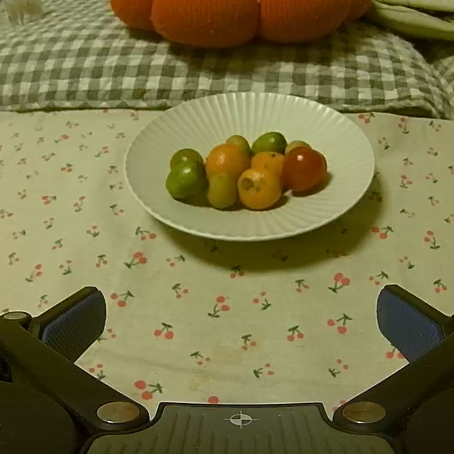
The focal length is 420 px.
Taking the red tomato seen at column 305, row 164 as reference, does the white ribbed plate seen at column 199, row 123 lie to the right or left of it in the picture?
Left.
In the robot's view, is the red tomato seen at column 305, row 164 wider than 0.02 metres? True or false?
True.
